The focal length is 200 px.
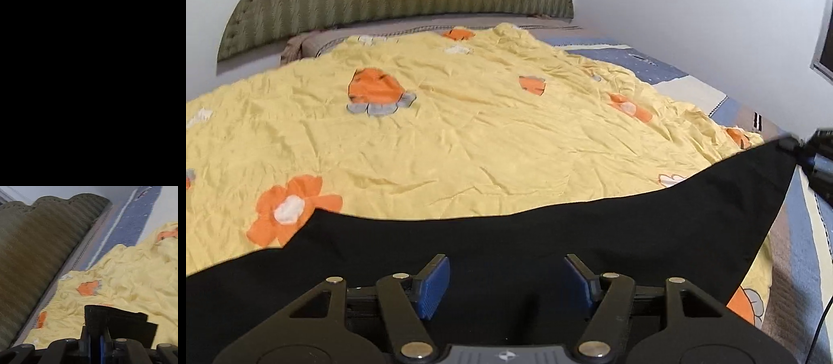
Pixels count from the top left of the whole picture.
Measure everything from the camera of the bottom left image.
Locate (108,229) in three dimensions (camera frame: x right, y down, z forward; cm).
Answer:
(11.5, -27.0, 118.1)

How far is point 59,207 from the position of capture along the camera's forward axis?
1.79 meters

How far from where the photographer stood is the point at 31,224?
5.312ft

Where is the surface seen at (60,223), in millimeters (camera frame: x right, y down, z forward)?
(-253, -459, 1753)

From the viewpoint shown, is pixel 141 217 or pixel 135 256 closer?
pixel 135 256

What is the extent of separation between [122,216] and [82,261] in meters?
0.35

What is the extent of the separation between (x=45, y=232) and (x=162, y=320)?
1.52m

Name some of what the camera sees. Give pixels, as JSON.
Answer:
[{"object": "pants", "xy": [122, 326]}]

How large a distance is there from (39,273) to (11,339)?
0.56 m

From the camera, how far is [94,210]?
1.96 meters

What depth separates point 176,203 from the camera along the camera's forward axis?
0.62 meters

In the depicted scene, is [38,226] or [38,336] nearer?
[38,336]

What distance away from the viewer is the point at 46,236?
165.3 centimetres

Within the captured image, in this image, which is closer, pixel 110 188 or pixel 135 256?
pixel 135 256

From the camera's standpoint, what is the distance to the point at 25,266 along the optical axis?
151.0 centimetres

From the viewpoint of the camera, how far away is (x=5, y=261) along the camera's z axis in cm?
144.3

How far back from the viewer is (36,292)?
1.51 metres

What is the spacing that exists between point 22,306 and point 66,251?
59.0cm
